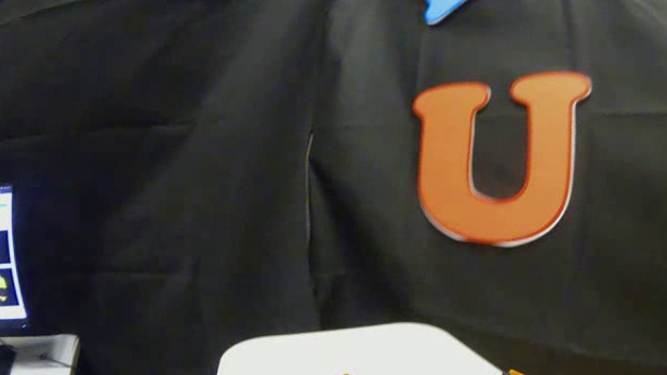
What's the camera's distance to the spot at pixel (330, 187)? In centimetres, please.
70.5 centimeters.
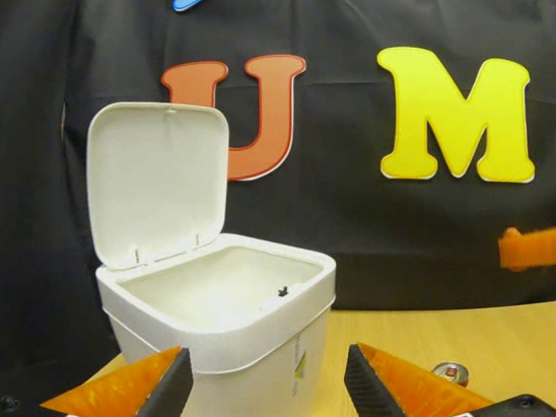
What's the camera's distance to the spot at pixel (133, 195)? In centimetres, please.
31.1 centimeters.
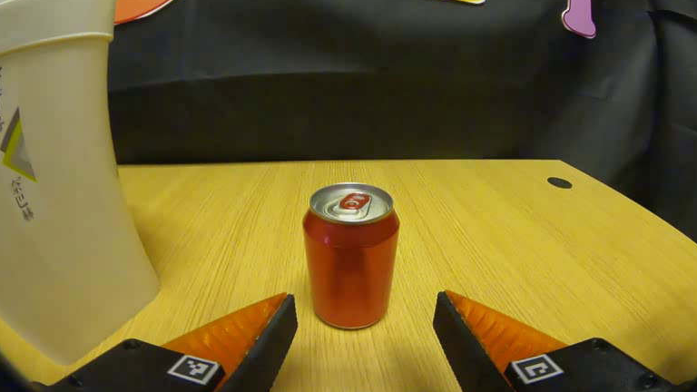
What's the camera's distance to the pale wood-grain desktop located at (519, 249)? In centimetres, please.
28.3 centimeters.
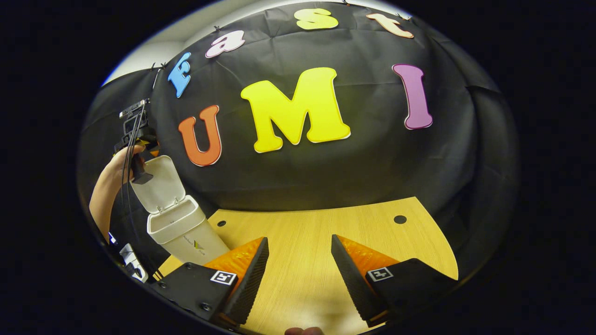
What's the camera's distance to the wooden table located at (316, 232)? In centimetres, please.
52.9 centimeters.
